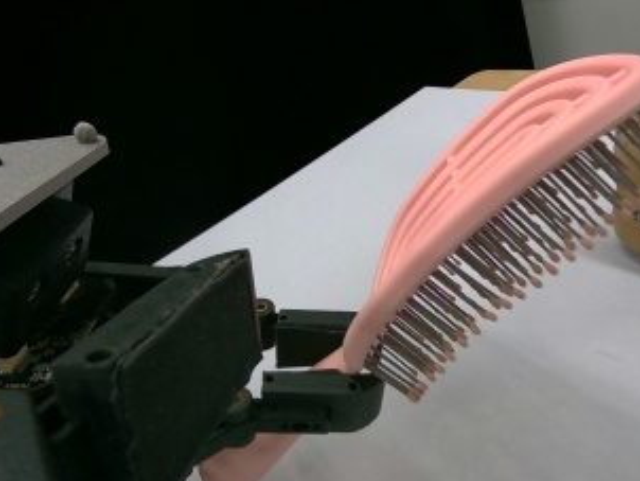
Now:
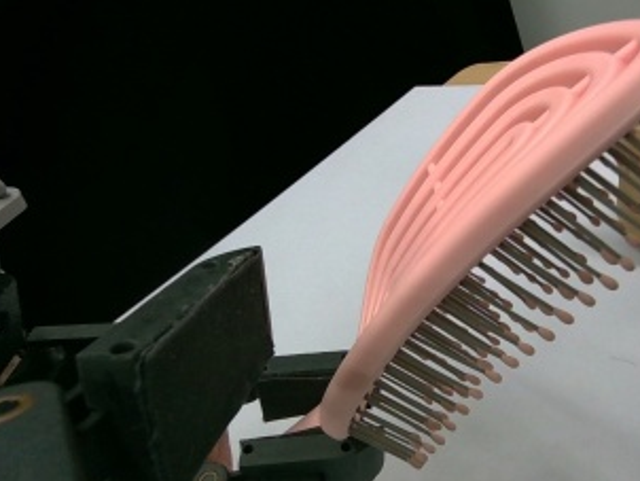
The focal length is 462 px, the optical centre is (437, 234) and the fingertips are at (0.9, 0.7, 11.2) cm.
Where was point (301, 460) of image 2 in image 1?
[314, 392]
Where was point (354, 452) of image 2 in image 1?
[359, 391]
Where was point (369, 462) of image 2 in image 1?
[370, 402]
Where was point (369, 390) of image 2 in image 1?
[382, 332]
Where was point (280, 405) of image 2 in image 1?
[295, 355]
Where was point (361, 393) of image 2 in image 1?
[374, 334]
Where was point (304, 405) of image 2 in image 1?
[315, 356]
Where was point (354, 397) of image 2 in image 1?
[369, 337]
